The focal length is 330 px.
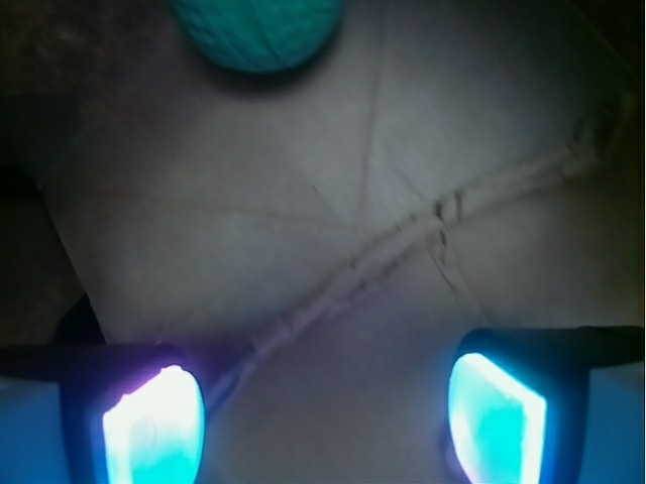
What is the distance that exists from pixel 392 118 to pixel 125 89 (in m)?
0.080

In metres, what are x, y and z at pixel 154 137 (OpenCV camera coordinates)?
(-0.045, -0.032, 0.096)

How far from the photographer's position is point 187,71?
3.75 inches

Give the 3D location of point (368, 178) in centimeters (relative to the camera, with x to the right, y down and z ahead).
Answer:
(1.7, -1.9, 9.4)

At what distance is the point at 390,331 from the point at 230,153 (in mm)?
68

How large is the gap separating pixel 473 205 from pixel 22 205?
13.6cm

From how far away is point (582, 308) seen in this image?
0.300 feet

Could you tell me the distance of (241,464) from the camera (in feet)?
0.319

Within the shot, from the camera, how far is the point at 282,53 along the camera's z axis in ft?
0.260

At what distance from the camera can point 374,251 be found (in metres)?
0.094

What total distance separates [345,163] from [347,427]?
7.6cm

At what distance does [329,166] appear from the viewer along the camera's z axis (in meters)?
0.094

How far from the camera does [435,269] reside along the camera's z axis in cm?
9.3

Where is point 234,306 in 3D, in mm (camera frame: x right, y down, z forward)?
(-21, 17, 96)

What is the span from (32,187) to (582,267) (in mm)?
169

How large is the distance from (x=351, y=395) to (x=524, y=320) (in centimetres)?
5.4

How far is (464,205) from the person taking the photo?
0.301 ft

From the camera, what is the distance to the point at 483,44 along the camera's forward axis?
9.0cm
